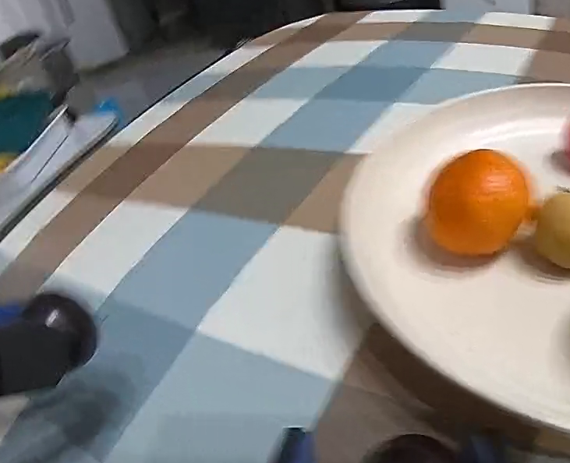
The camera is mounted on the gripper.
**Question:** Seen from the camera, which is farther off, the point at 153,403 or the point at 499,358?
**Answer:** point at 153,403

**Question:** Seen from the camera, which is farther off, the point at 138,15 or the point at 188,174?
**Answer:** point at 138,15

**Question:** Seen from the camera, which is farther off, the point at 324,18 or the point at 354,31?
**Answer:** point at 324,18

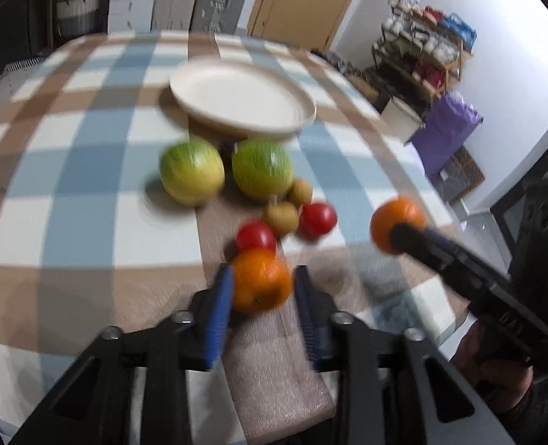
**Question:** Seen from the camera, which is farther off, the point at 256,208 or the point at 347,151?
**Answer:** point at 347,151

**Question:** Seen from the camera, which is farther off, the point at 342,218 or the point at 407,220?
**Answer:** point at 342,218

**Question:** Seen from the camera, which is farther off, the point at 169,23 or the point at 409,280?
**Answer:** point at 169,23

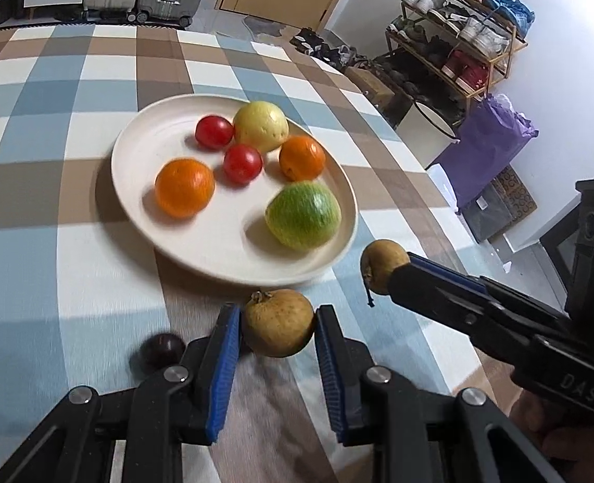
**Question:** Seen from the camera, which is farther off, the point at 325,466 or the point at 440,113?
**Answer:** point at 440,113

**Question:** Seen from the camera, which is farther off, the point at 488,166 or the point at 351,17?
**Answer:** point at 351,17

**Question:** Seen from the camera, which is farther off, the point at 161,17 or the point at 311,465?
**Answer:** point at 161,17

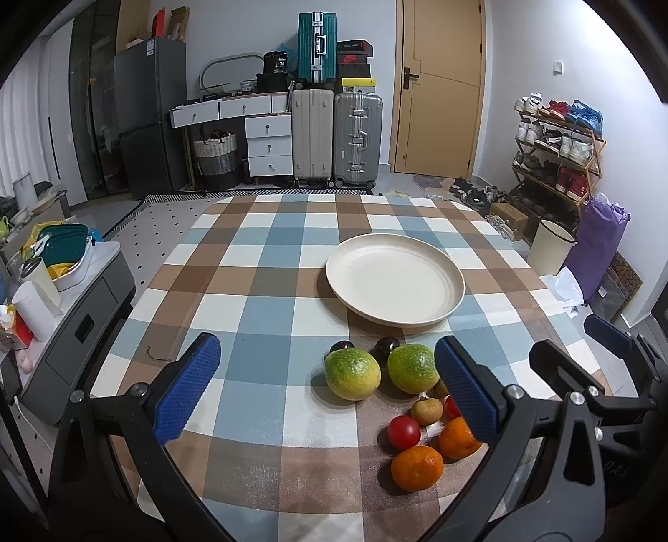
**Question:** Seen from the camera, which is farther off, the point at 327,312 or the point at 169,220?
**Answer:** point at 169,220

**Question:** Seen from the camera, which is farther off, the point at 111,248 or the point at 454,425?
**Answer:** point at 111,248

**Question:** Seen from the camera, which is farther off, the point at 350,125 or the point at 435,305?
**Answer:** point at 350,125

